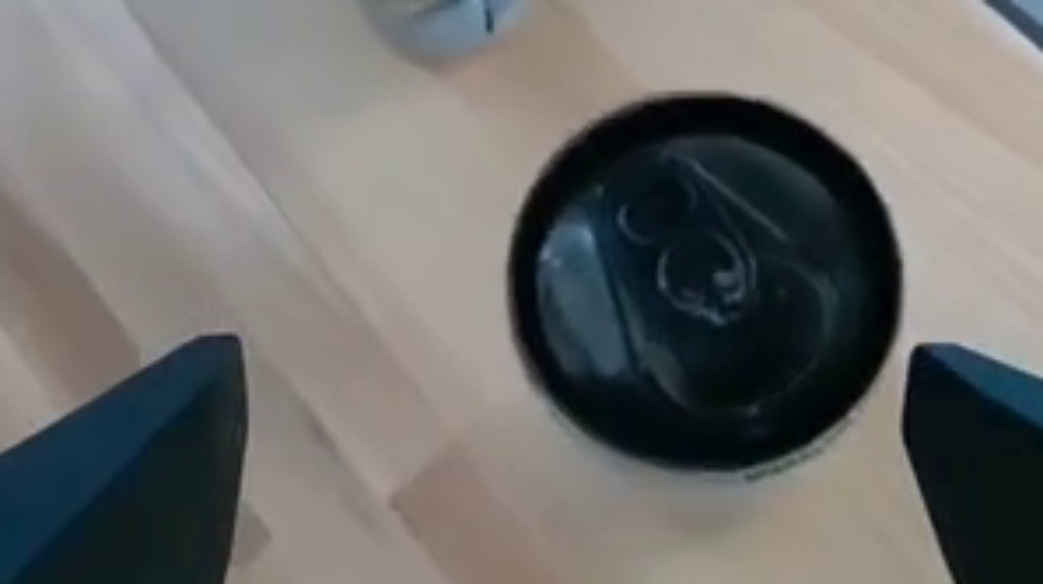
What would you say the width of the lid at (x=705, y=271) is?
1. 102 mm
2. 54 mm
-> 2.
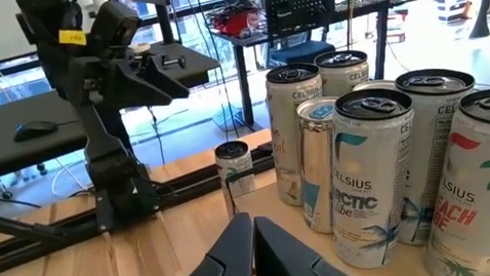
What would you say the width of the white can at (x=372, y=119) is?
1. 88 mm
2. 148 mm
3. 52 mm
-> 3.
